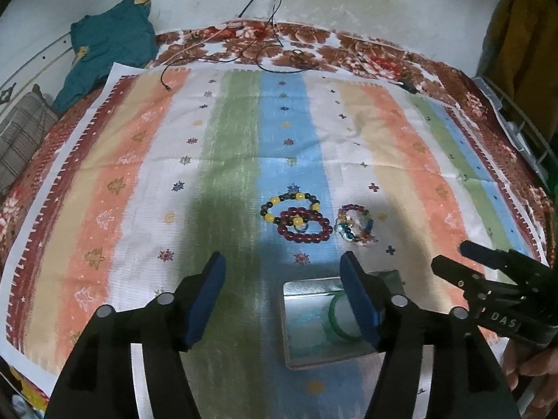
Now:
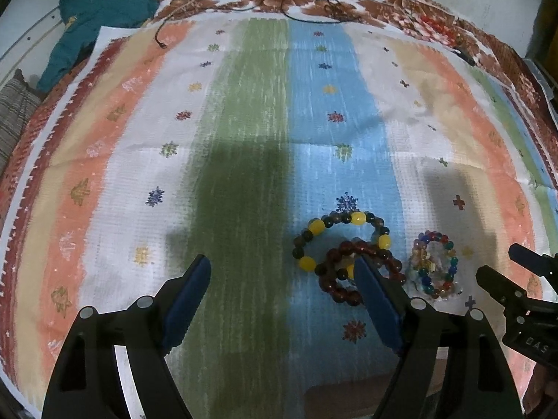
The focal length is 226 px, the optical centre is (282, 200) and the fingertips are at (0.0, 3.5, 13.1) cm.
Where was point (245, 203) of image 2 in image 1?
[233, 188]
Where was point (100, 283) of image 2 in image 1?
[134, 239]
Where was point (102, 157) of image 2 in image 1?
[134, 164]
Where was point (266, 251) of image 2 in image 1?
[245, 214]
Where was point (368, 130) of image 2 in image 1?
[308, 149]
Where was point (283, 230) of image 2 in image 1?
[255, 202]
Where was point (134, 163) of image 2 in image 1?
[160, 168]
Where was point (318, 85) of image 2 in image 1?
[279, 122]
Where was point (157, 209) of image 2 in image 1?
[179, 193]
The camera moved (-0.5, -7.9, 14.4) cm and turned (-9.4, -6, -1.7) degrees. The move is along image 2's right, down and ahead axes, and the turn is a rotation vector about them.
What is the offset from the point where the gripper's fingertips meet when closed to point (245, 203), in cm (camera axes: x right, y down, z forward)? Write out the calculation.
Same point in image 1: (233, 188)
Lens distortion: small
Without the rotation = (233, 188) rotated by (9.4, 6, 1.7) degrees = (257, 150)
Disparity in y = 150 - 203 = -53 px
Pixels from centre = 150 - 200 = -50 px
Depth = (focal length * move down - pixels from centre * move ahead) / disparity = (226 * (-7.9) - (-50) * 14.4) / (-53) = (-1785.4 - (-720)) / (-53) = -1065.4 / (-53) = 20.1 cm
Right of the camera = (x - centre x) * depth / focal length = (245 - 282) * 20.1 / 226 = -3.3 cm
Down from the camera = (y - centre y) * depth / focal length = (203 - 200) * 20.1 / 226 = 0.3 cm
Offset = (right, down, depth) - fingertips = (-3.3, 0.3, 20.1) - (0.0, 3.5, 13.1) = (-3.3, -3.2, 7.0) cm
Between the fingers? no
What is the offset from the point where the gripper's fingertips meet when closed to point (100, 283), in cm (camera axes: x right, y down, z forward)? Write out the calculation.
Same point in image 1: (134, 239)
Lens distortion: too large to triangulate
Depth by eye ≈ 15.7 cm
Right of the camera ≈ -18.0 cm
Down from the camera ≈ 8.2 cm
Offset = (right, down, depth) - fingertips = (-18.0, 8.2, 15.7) - (0.0, 3.5, 13.1) = (-18.0, 4.7, 2.6) cm
Between the fingers? no
